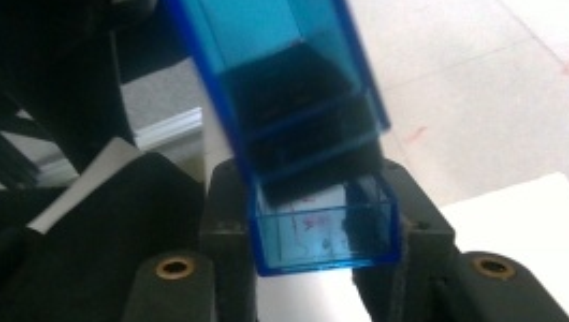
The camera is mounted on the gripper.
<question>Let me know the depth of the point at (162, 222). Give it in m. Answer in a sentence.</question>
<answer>The point at (162, 222) is at a depth of 0.284 m.</answer>
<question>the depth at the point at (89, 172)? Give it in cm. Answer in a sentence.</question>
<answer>Measured from the camera, the point at (89, 172) is 36.8 cm away.</answer>
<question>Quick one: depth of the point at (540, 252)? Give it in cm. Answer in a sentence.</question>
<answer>Seen from the camera, the point at (540, 252) lies at a depth of 18.6 cm.</answer>
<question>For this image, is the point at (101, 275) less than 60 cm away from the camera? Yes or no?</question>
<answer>yes</answer>
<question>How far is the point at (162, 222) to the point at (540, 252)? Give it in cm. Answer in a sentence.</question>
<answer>The Euclidean distance from the point at (162, 222) to the point at (540, 252) measures 20.1 cm.</answer>
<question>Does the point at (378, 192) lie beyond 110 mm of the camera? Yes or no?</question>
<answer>no</answer>
